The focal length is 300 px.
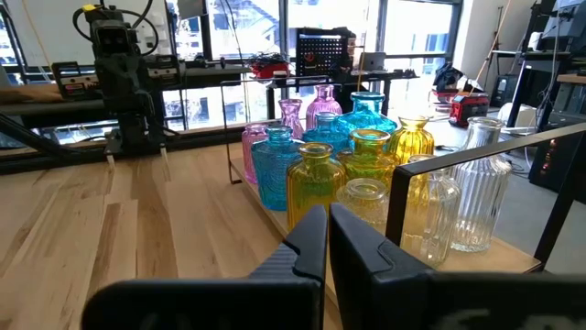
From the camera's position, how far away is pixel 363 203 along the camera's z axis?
0.251 m

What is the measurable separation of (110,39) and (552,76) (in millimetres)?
3726

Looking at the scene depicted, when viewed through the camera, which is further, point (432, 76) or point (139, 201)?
point (432, 76)

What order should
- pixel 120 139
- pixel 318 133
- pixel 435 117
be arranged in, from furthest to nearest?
pixel 435 117 → pixel 120 139 → pixel 318 133

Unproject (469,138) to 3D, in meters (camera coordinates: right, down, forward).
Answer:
(0.167, -0.027, 0.290)

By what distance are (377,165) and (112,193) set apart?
17.82 inches

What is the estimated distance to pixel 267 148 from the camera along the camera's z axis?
1.200 ft

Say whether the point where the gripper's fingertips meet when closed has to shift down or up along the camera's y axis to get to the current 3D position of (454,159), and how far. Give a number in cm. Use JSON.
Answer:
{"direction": "up", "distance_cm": 2.2}

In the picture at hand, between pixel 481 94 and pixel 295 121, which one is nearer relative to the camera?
pixel 295 121

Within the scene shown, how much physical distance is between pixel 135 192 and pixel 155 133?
0.240 m

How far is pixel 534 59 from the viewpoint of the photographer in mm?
3055

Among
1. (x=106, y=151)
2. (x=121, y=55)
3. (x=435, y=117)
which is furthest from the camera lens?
(x=435, y=117)

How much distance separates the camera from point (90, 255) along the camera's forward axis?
36.3cm

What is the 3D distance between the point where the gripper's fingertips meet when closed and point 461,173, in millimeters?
221

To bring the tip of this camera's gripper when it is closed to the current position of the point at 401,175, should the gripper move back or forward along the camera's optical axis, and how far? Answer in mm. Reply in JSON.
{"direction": "forward", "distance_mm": 40}

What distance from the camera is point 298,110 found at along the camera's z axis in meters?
0.459

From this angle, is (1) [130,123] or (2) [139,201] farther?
(1) [130,123]

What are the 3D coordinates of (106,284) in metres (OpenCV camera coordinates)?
(-0.207, 0.128, 0.318)

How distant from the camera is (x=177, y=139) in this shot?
2.394 feet

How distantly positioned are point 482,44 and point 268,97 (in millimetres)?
3838

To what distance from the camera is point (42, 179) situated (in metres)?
0.564

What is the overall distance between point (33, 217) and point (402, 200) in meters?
0.535

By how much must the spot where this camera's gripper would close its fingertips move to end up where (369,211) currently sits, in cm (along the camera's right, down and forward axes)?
(4.9, 1.9, 13.9)

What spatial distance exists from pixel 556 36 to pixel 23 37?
4.570 meters

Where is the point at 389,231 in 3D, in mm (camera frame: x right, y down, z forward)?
(51, 36, 165)

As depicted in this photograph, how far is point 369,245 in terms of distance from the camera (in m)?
0.072

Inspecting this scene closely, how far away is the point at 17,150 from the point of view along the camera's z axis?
0.647 metres
